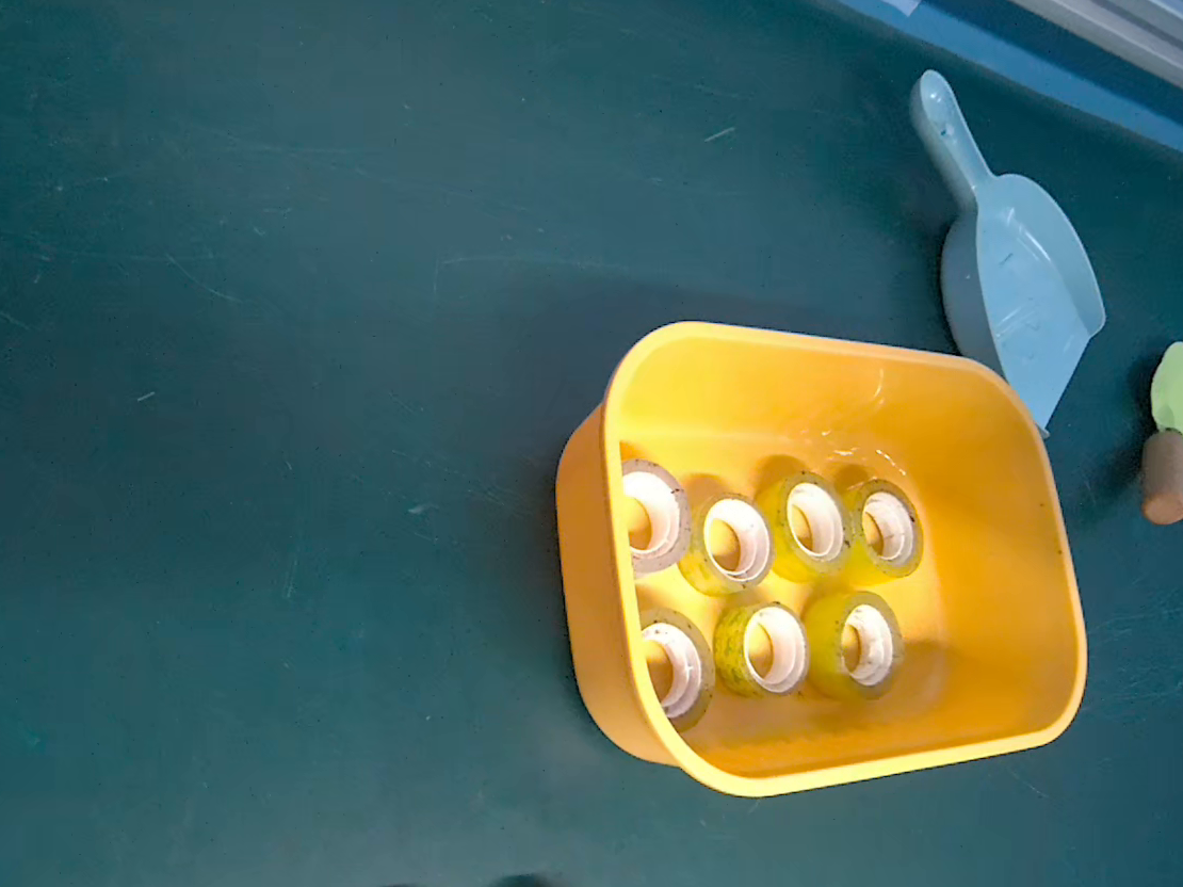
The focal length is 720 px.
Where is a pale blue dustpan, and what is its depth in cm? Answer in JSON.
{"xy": [1022, 299], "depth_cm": 43.7}
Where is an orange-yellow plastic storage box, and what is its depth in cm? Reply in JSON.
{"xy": [738, 405], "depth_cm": 33.0}
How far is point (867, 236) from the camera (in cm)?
41.2
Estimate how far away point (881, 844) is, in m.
0.34
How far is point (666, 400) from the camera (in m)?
0.32
